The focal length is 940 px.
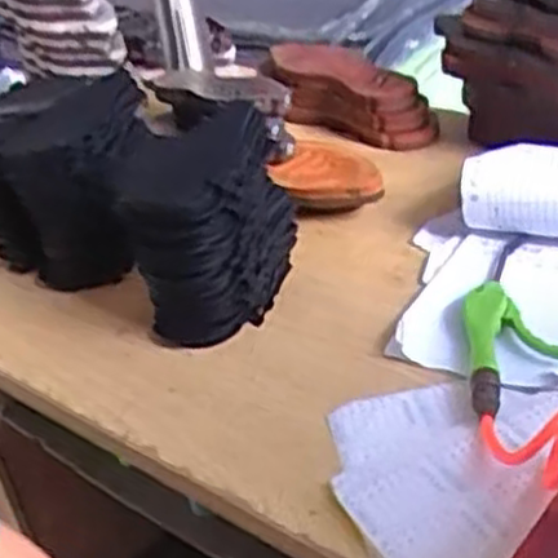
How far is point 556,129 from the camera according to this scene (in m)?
1.046

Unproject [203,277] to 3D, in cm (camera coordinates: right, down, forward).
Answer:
(-6.6, -0.2, 82.4)

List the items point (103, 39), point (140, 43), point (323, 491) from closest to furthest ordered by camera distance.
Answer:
point (323, 491) → point (103, 39) → point (140, 43)

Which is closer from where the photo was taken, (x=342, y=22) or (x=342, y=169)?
(x=342, y=169)

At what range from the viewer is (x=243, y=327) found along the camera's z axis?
87.6 cm

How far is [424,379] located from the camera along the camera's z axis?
0.774m

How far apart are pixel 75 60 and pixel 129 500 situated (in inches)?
26.77

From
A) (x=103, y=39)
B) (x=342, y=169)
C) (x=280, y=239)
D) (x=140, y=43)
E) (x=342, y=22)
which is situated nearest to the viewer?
(x=280, y=239)

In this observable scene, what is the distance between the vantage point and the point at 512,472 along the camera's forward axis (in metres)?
0.659

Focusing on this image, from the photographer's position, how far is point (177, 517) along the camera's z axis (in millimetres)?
891

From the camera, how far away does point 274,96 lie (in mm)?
1037

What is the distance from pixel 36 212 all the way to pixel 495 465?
52.4 cm

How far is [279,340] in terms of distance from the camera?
85.9cm

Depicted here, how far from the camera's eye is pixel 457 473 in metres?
0.672

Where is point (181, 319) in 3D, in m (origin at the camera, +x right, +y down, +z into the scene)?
(-0.088, 0.037, 0.849)

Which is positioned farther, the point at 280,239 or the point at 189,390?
the point at 280,239

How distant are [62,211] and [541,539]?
58.0 centimetres

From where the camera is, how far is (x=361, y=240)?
3.233 ft

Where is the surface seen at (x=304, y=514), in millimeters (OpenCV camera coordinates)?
(18, 166, 658)

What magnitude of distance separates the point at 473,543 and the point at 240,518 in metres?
0.173

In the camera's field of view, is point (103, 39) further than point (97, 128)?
Yes

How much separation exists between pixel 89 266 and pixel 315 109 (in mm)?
443

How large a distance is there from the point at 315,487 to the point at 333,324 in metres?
0.212
